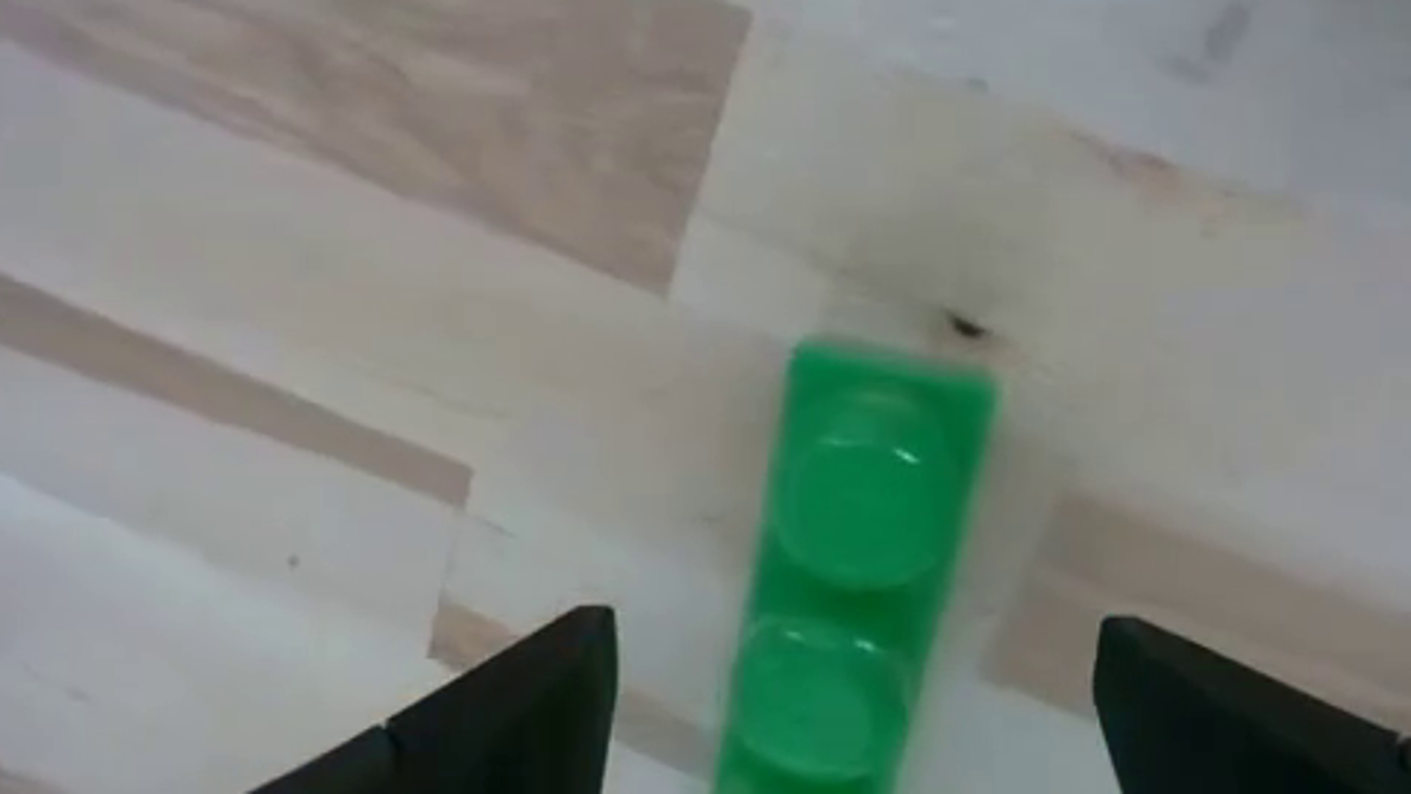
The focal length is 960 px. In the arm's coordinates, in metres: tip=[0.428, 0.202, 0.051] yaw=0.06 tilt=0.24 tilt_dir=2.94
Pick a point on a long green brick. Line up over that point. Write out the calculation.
Long green brick: pixel (842, 724)
Where the gripper would land: (884, 572)
Gap right in the image ≈ -0.005 m
Gap up in the image ≈ -0.024 m
Image right, in the arm's axes = (cos(yaw), sin(yaw)) = (cos(0.06), sin(0.06)) = (0.998, 0.060)
Image up, in the arm's axes = (-sin(yaw), cos(yaw)) = (-0.060, 0.998)
Move = gap right * image right + gap up * image up = -0.005 * (0.998, 0.060) + (-0.024) * (-0.060, 0.998) = (-0.004, -0.024) m
Goal = tip + move = (0.428, 0.202) + (-0.004, -0.024) = (0.424, 0.178) m
Length of the move = sqrt((-0.004)^2 + (-0.024)^2) = 0.024 m
Lined up to begin with (within 0.02 m)? 0.024 >= 0.02, so no
